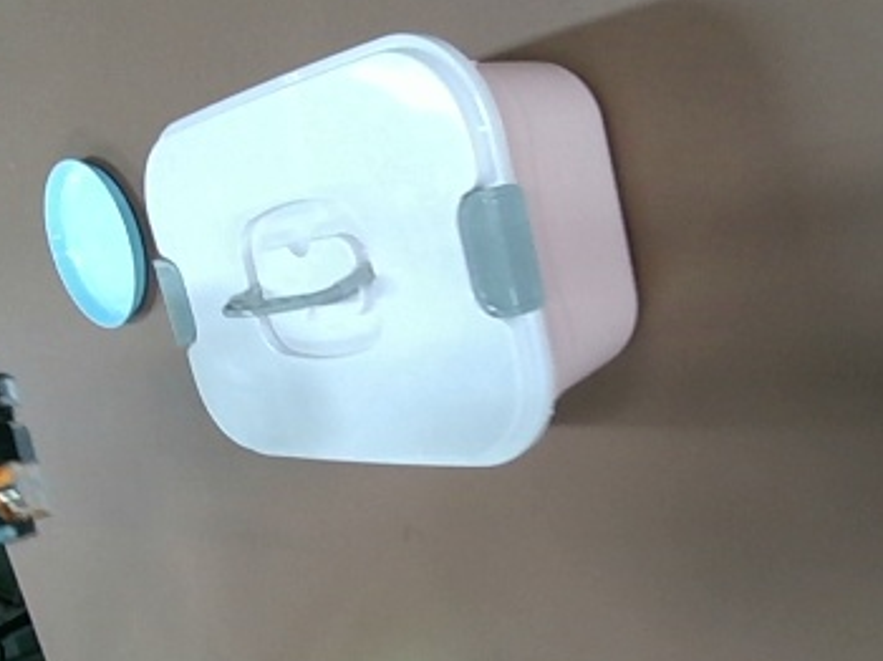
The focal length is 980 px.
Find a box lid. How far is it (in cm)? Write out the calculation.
Pixel: (339, 215)
Opposite edges: (292, 73), (406, 463)
Size in the image = √((406 − 292)² + (463 − 73)²) = 406 px
Actual size ≈ 23.6 cm
Distance from the camera = focal length × actual size ÷ size in the image = 980 × 23.6 ÷ 406 = 57.0 cm
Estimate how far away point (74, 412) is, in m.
1.27
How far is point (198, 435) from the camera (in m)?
1.06
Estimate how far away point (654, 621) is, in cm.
69.8
